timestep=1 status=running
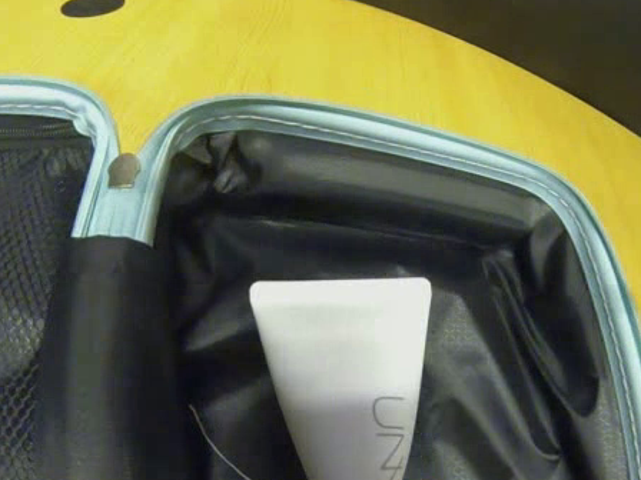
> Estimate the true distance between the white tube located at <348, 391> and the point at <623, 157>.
57.6 cm
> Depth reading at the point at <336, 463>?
9.8 cm
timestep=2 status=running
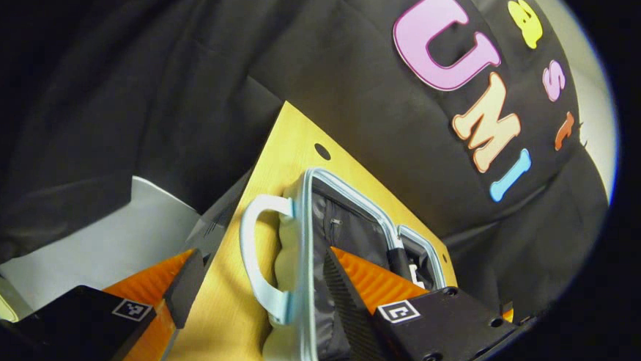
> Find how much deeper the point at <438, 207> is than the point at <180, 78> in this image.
39.2 cm
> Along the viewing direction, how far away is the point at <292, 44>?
52.3 cm
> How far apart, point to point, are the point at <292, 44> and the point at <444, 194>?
81.1 cm
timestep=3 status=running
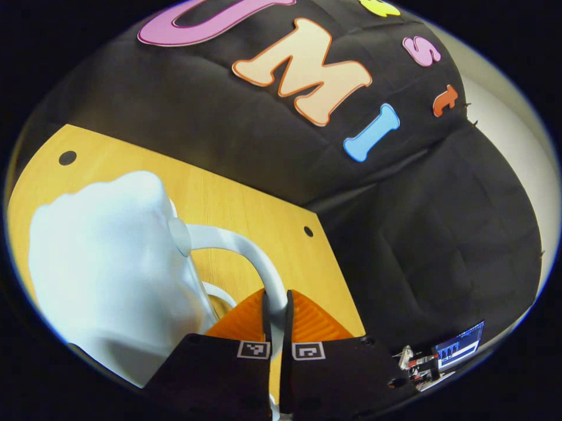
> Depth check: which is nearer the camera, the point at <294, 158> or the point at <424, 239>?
the point at <294, 158>
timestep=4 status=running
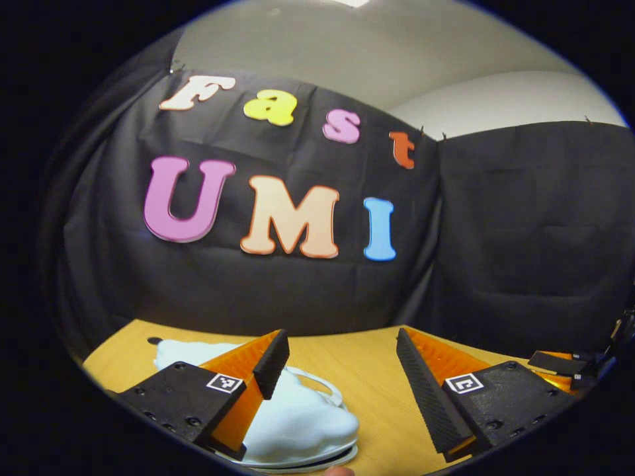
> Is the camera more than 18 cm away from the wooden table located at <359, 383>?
yes
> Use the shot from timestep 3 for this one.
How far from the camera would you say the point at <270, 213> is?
63.3 cm
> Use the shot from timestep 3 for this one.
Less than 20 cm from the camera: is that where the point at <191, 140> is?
no
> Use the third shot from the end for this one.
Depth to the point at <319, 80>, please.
60.1 cm
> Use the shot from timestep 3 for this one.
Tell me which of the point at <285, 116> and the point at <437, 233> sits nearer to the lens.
the point at <285, 116>
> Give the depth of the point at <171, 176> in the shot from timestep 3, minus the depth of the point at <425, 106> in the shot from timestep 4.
-130.2 cm
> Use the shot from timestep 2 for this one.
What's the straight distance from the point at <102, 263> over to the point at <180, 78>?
74.9 cm
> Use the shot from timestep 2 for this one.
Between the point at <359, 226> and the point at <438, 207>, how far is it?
69.5 cm
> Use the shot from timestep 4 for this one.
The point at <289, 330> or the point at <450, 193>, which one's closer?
the point at <289, 330>
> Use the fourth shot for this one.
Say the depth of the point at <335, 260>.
75.8 cm
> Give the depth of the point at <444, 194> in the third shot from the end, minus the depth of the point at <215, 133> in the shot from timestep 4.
23.2 cm
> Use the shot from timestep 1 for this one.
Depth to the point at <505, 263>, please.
24.7 cm
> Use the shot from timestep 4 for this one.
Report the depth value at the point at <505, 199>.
73.5 cm
